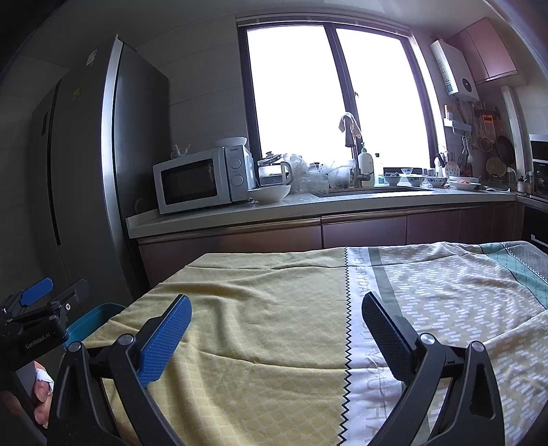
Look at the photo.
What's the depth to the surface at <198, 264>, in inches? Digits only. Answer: 18.6
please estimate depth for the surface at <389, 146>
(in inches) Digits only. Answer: 49.4
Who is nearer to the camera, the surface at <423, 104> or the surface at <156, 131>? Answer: surface at <156, 131>
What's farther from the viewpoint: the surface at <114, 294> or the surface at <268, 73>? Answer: surface at <268, 73>
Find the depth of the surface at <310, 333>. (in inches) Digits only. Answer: 9.0
